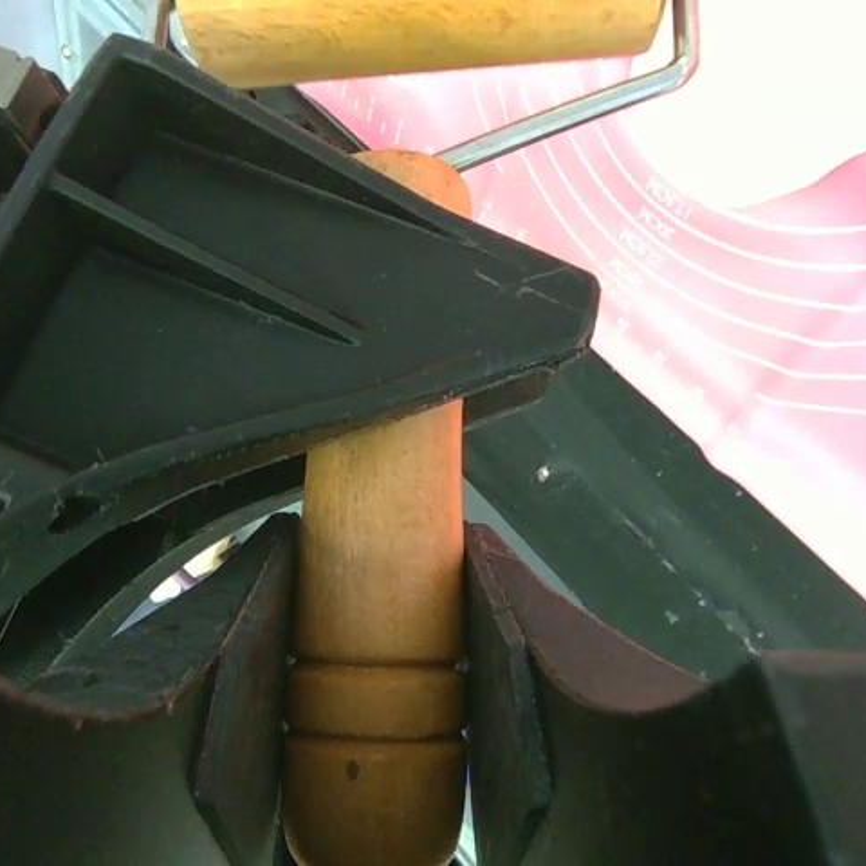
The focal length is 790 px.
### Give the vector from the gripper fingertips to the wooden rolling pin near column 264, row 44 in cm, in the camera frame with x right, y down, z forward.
(-1.7, -7.8, -2.8)

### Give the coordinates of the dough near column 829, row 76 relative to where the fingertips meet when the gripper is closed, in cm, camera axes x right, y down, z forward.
(12.1, -11.5, 6.2)

